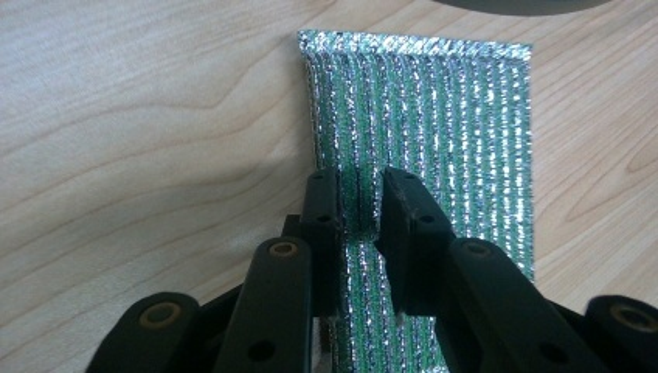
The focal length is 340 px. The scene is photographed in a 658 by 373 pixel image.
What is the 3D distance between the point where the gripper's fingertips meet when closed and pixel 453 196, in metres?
0.04

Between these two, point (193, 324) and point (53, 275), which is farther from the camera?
point (53, 275)

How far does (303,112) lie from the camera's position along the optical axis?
114mm

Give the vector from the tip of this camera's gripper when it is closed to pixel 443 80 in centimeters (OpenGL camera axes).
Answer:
(3.0, 4.4, -0.3)

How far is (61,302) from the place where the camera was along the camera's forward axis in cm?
9.9

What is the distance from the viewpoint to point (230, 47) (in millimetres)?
111

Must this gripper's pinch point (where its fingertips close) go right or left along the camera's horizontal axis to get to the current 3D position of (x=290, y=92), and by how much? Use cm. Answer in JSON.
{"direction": "left", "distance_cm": 2.3}

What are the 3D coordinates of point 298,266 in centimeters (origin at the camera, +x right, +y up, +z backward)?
(-0.6, -1.6, -6.7)

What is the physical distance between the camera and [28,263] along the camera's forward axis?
0.317ft

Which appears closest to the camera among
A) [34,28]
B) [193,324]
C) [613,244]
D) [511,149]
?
[193,324]

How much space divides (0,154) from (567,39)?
224mm

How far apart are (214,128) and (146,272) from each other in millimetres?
51

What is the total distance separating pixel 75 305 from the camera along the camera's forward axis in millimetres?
100

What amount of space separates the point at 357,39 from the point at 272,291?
80 mm

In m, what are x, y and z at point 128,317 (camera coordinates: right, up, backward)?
(-0.034, -0.022, -0.057)

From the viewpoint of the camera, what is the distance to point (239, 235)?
0.12m

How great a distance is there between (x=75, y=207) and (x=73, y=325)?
1.40 inches

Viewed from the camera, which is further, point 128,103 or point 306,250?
point 128,103

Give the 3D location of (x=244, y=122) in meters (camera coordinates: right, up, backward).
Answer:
(-0.029, 0.022, -0.114)

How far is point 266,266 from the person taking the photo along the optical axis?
67mm

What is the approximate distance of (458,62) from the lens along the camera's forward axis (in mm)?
118

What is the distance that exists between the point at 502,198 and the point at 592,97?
91mm

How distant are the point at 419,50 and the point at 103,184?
4.31 inches

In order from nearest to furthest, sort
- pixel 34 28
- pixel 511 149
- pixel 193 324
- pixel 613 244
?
pixel 193 324 < pixel 34 28 < pixel 511 149 < pixel 613 244

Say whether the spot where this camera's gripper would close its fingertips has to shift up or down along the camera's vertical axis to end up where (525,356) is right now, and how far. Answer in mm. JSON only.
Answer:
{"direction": "down", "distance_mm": 16}

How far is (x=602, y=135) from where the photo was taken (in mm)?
169

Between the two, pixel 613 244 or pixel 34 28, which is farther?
pixel 613 244
